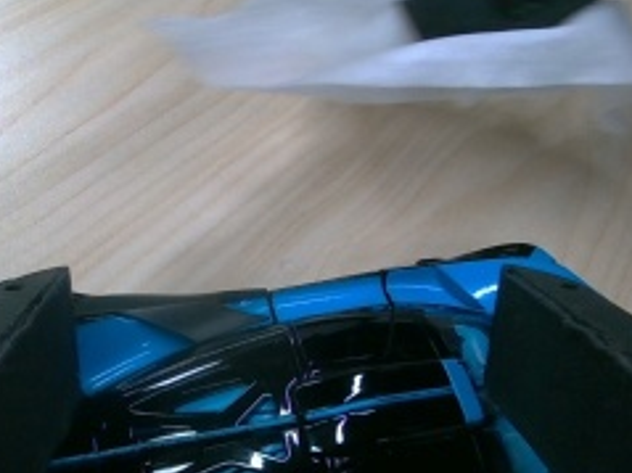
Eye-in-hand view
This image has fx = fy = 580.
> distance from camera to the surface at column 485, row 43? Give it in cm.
13.5cm
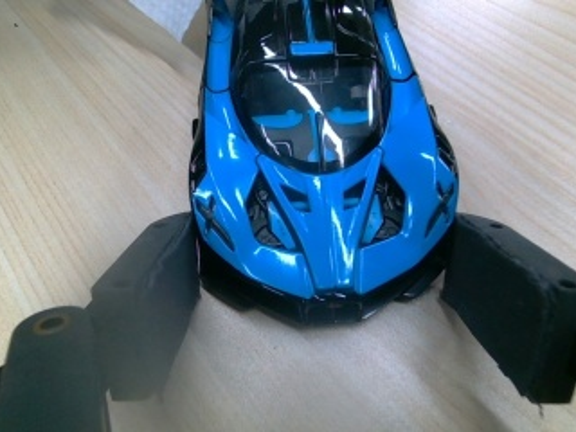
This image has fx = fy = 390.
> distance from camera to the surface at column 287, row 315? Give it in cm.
9.4cm
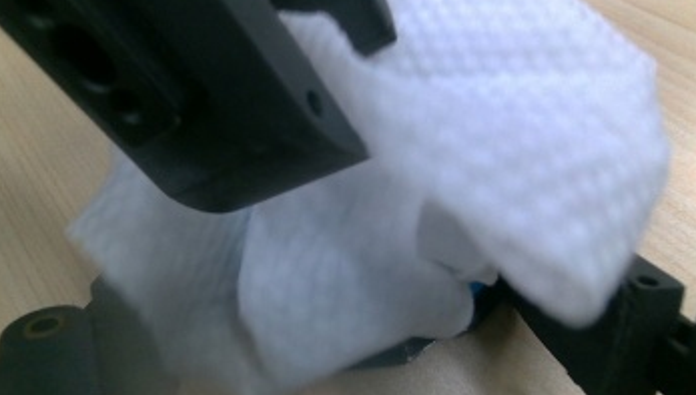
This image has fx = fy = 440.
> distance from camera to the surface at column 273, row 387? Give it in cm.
7.7cm
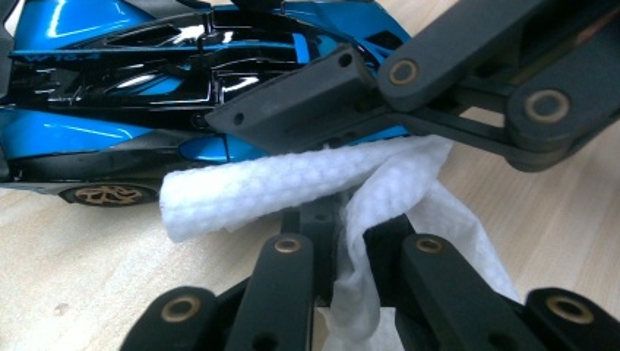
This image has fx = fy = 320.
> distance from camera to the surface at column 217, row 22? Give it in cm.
9.7cm
